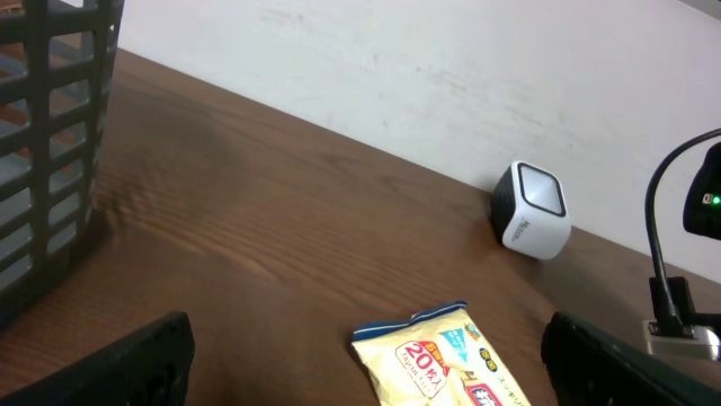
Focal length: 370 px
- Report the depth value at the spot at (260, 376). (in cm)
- ~24 centimetres.
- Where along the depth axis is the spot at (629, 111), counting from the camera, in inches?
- ~22 inches.
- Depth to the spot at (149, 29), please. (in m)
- ~0.55 metres.
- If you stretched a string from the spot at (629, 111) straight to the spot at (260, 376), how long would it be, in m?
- ~0.63 metres.
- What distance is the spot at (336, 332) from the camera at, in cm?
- ~29 centimetres.
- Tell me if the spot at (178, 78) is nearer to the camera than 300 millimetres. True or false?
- False.
